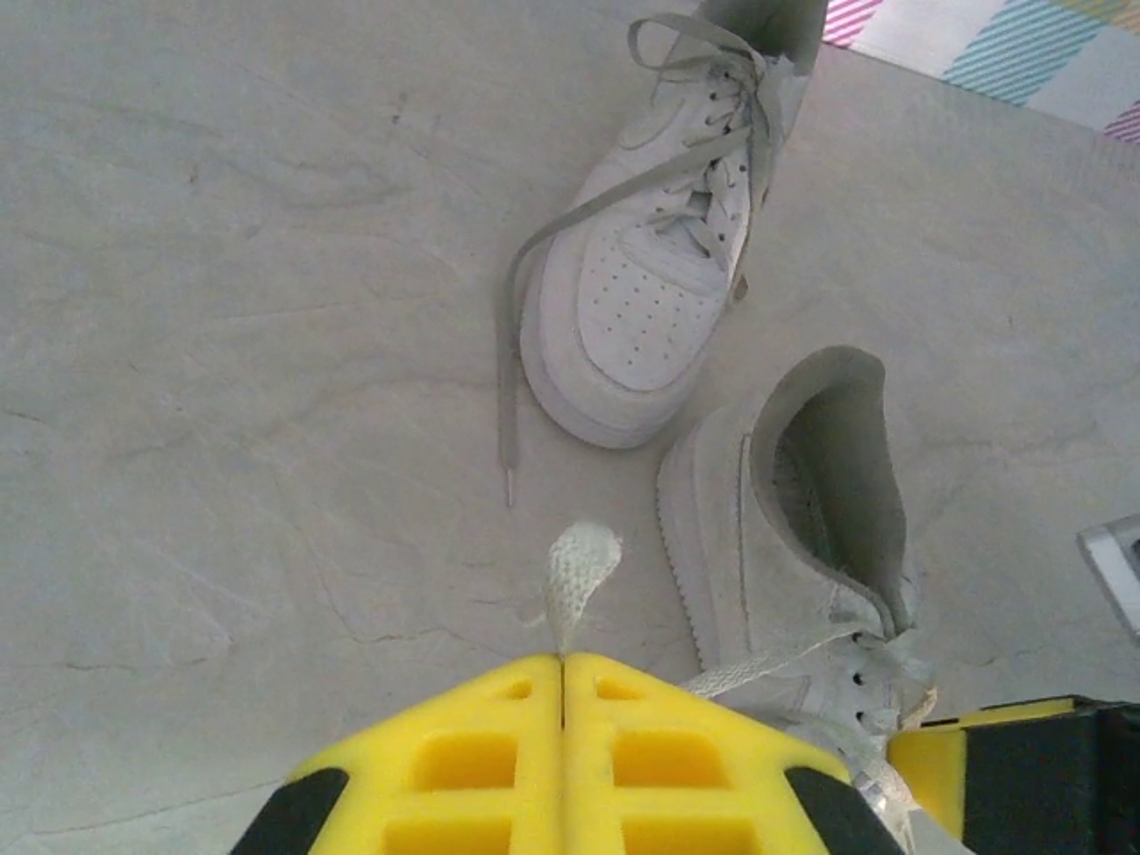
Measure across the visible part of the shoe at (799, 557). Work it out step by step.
Real span: about 10.1 cm
Opposite edges: (675, 576), (904, 542)
Span in the image = sqrt((904 - 675)^2 + (576 - 542)^2) = 232 px
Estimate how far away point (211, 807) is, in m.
0.249
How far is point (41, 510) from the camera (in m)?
0.270
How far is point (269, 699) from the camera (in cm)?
26.7
